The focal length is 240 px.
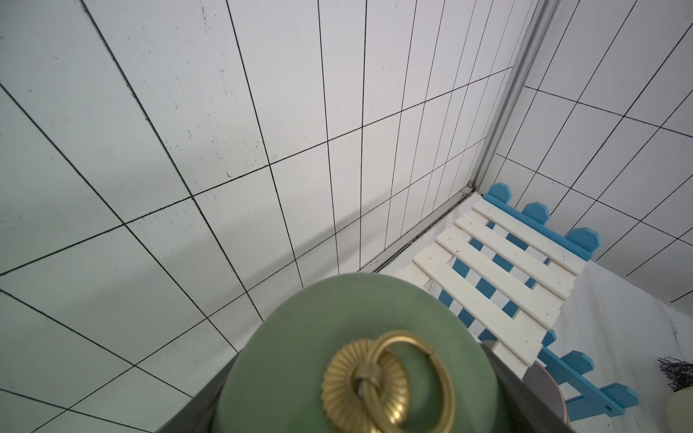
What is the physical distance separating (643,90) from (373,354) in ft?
2.05

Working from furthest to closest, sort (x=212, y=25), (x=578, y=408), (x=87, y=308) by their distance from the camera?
1. (x=578, y=408)
2. (x=87, y=308)
3. (x=212, y=25)

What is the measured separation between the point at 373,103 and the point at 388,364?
0.977 feet

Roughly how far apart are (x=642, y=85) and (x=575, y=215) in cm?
25.7

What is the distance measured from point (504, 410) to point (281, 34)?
0.819ft

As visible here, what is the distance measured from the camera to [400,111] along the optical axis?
0.35m

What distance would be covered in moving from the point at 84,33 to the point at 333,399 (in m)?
0.21

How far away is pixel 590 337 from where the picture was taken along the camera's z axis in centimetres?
42.9

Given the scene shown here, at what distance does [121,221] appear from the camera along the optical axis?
7.38 inches

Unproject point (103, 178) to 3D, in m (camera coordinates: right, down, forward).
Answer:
(-0.177, -0.026, 0.169)

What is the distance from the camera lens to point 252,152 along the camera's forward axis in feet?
0.76

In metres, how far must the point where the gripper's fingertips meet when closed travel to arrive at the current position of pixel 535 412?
0.06

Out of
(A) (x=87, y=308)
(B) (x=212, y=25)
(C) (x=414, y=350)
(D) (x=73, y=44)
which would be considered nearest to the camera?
(C) (x=414, y=350)

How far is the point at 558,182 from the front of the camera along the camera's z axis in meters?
0.55

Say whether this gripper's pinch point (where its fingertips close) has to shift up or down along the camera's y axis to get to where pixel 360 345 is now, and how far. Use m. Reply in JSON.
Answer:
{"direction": "up", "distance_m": 0.017}

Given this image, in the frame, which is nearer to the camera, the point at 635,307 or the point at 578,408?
the point at 578,408

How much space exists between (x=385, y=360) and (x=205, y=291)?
0.914 feet

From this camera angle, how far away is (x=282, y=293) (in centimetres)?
37.9

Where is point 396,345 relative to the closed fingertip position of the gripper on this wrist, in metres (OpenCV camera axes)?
(0.011, -0.016, -0.025)

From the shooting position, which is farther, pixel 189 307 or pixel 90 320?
pixel 189 307

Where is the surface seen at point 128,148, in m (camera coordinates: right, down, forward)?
(-0.161, -0.045, 0.170)

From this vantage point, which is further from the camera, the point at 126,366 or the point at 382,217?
the point at 382,217

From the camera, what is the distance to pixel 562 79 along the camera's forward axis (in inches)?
18.13

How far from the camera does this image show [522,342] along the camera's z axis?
160 mm

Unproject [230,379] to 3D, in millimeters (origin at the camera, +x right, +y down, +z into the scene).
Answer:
(-37, 44, 70)

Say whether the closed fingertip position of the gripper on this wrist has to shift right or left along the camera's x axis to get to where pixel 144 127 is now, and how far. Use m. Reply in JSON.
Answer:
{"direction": "left", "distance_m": 0.150}

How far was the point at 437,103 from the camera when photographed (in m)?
0.41
